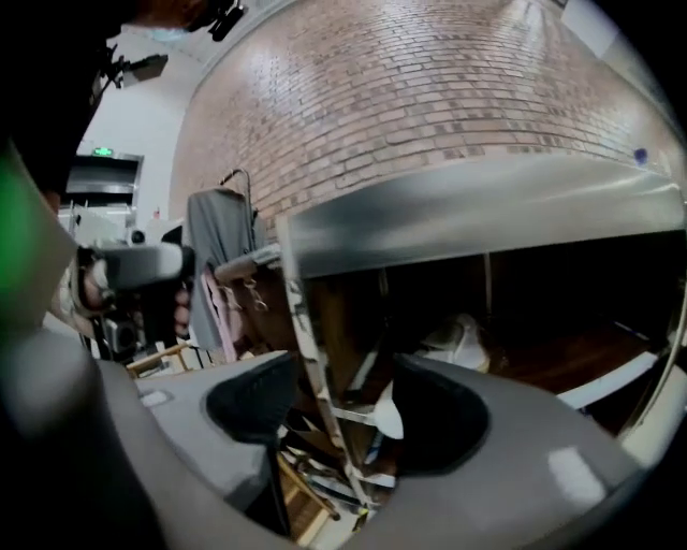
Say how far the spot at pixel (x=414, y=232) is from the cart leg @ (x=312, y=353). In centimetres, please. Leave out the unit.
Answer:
18.7
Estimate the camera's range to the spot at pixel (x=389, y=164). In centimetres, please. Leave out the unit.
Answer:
55.1
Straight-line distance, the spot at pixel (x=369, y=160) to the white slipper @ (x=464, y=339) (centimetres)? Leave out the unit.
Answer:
68.6
